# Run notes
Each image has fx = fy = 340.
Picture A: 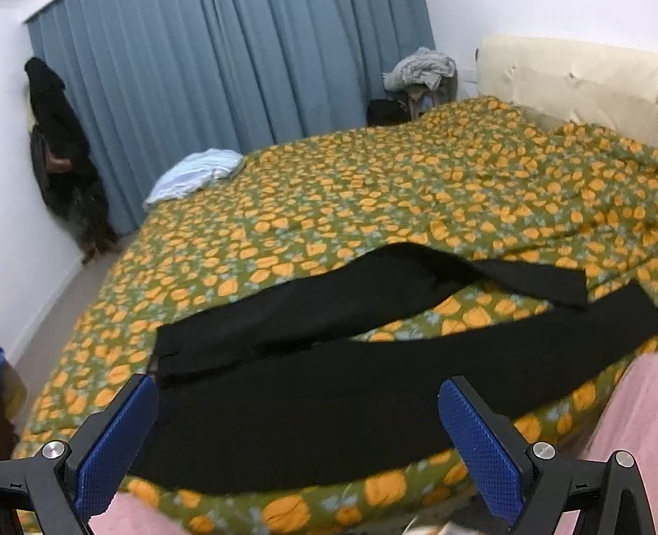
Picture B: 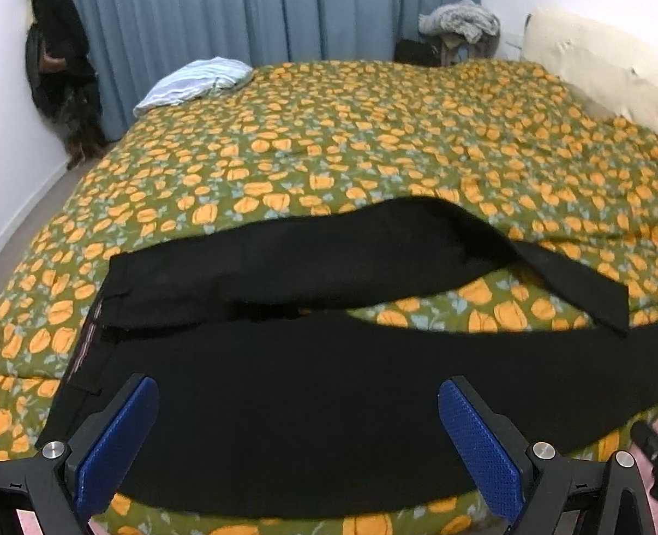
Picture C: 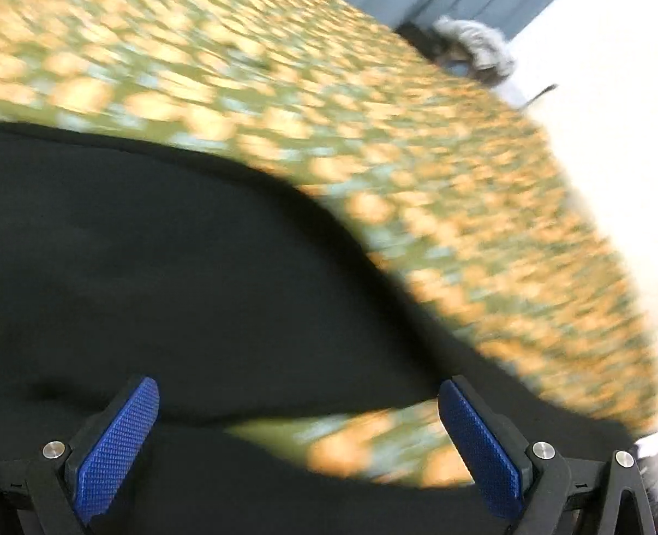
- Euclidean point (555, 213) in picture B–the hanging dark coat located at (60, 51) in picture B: 2.61 metres
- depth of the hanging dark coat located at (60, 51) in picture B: 1.30 metres
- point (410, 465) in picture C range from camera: 0.23 metres
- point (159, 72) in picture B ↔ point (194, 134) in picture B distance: 1.76 metres
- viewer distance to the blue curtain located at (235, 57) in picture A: 2.09 metres
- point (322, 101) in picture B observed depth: 1.03 metres
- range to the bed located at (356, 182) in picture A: 1.15 metres
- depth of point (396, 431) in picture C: 0.24 metres
